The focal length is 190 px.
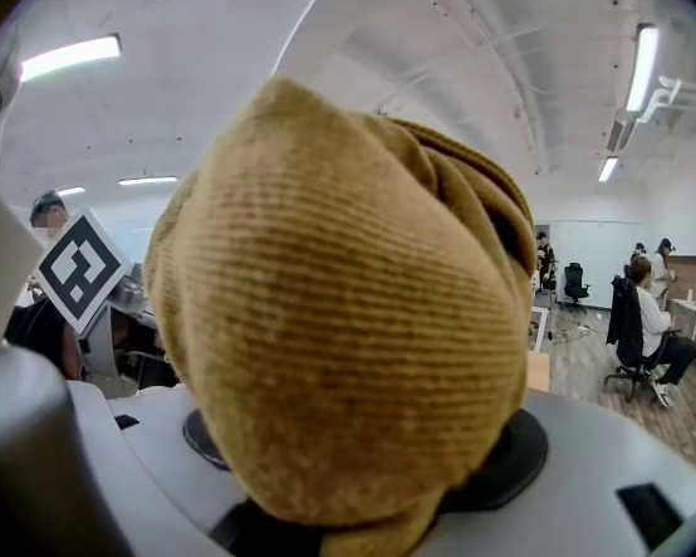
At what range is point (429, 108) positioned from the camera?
2.171 meters

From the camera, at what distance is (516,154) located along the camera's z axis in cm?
283.3

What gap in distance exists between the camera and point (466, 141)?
288.4 centimetres

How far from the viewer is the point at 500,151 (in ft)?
9.692
